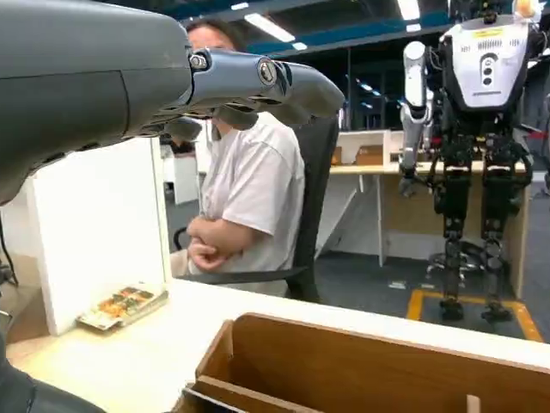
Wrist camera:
Question: How far away from the viewer does pixel [430, 72] sit?
Options: 194 centimeters | 328 centimeters | 941 centimeters | 556 centimeters
Answer: 194 centimeters

Question: please estimate depth for pixel [498, 27]
Options: 170 centimeters | 727 centimeters | 351 centimeters
Answer: 170 centimeters

Question: Distance of pixel [102, 218] relative to pixel [88, 236]?
Options: 3 centimeters | 6 centimeters
Answer: 3 centimeters

